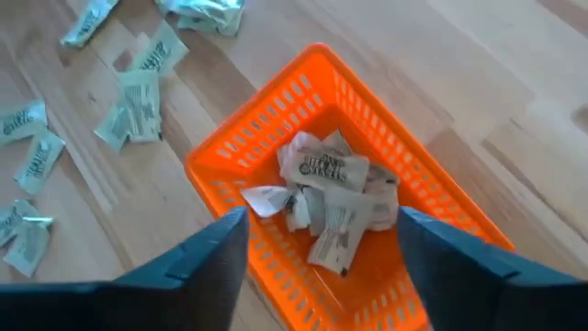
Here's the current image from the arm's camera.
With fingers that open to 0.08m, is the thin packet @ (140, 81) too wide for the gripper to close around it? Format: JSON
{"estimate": false}
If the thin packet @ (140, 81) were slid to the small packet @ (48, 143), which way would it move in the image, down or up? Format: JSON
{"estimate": "down"}
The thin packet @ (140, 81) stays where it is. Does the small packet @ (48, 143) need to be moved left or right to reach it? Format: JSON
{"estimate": "right"}
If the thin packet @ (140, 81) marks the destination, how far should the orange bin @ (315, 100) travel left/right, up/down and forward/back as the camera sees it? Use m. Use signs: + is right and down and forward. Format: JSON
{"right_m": -0.149, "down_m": -0.028, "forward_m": 0.046}
